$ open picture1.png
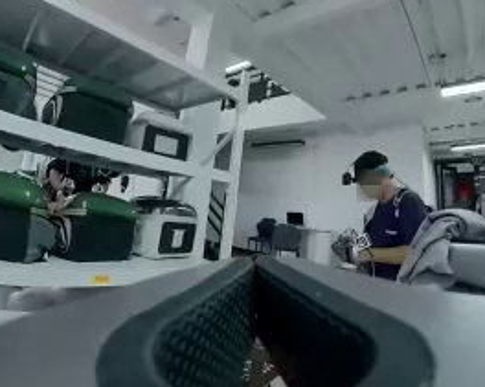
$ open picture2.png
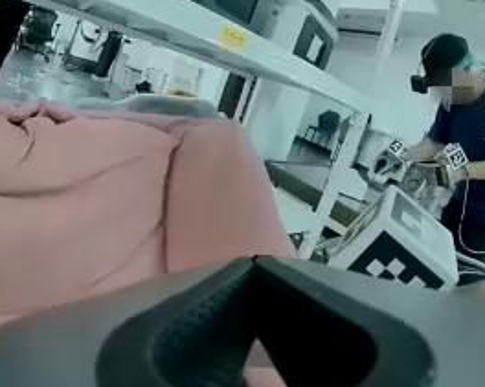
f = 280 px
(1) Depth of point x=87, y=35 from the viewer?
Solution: 3.70m
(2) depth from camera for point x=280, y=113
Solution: 1.24m
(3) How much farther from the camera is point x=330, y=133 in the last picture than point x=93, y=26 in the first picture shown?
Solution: 3.78m
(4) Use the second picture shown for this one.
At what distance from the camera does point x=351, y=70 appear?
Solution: 3.99m
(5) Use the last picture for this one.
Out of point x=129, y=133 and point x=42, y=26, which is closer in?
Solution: point x=129, y=133
